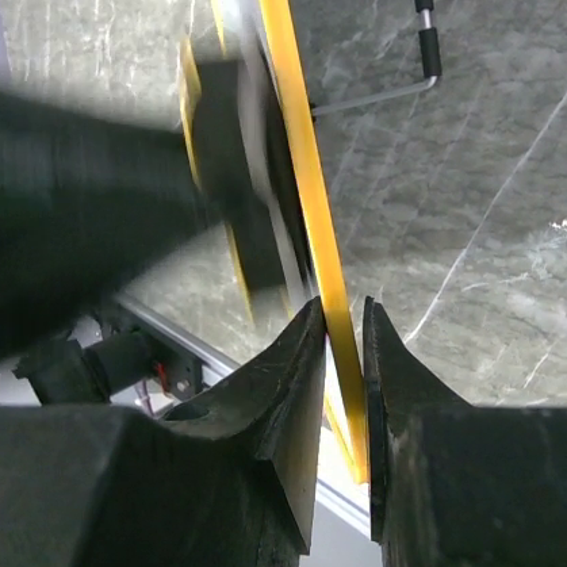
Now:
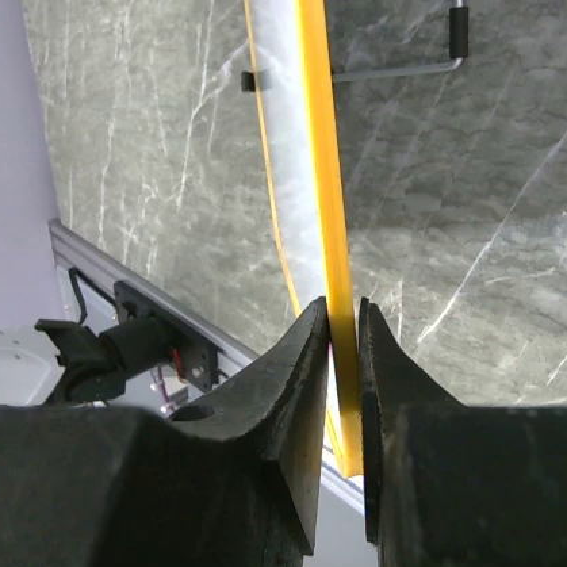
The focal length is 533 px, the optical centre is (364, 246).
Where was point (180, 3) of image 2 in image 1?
[160, 21]
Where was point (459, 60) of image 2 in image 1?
[432, 79]
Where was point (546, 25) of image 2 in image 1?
[512, 40]
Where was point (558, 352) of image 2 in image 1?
[533, 355]
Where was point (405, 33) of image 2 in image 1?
[379, 48]
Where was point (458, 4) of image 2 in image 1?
[426, 26]
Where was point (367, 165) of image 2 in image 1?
[345, 177]
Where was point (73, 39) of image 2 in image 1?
[54, 57]
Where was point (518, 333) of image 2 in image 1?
[495, 337]
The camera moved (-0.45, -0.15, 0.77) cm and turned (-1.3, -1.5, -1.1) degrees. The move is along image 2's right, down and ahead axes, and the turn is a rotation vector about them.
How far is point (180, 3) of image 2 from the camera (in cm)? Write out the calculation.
In image 1: (160, 21)
Lens distortion: small
With the camera's turn undone = (160, 21) rotated by (1.3, 1.5, 1.1) degrees = (178, 5)
Parallax in x = 178 − 180 = -2 px, too small to triangulate
Estimated depth ≈ 43.9 cm
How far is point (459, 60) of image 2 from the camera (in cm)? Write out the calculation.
In image 1: (432, 79)
Lens distortion: small
With the camera's turn undone = (432, 79) rotated by (1.3, 1.5, 1.1) degrees = (450, 66)
Parallax in x = 450 − 459 = -9 px, too small to triangulate
Estimated depth ≈ 29.7 cm
